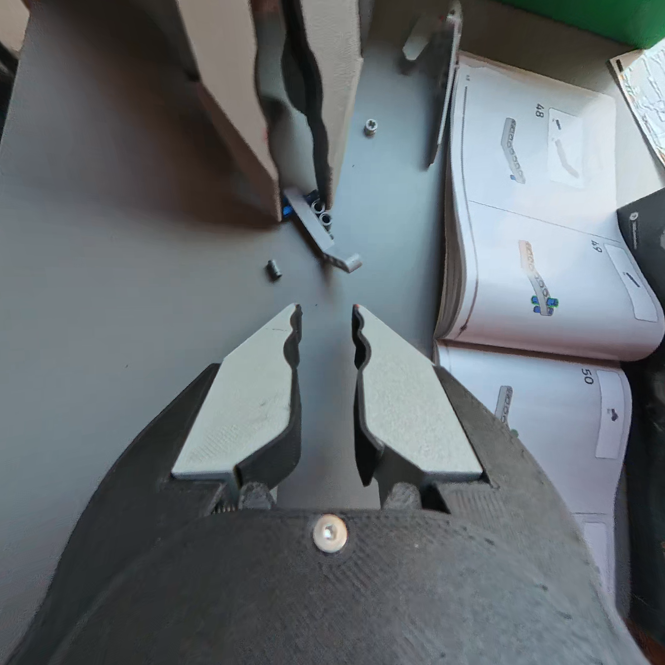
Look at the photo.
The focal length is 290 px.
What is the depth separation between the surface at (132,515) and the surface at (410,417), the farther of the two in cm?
2.2
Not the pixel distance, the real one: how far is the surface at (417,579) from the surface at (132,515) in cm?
5.3
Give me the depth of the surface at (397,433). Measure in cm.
7.2
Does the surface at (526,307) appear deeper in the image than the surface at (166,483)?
Yes
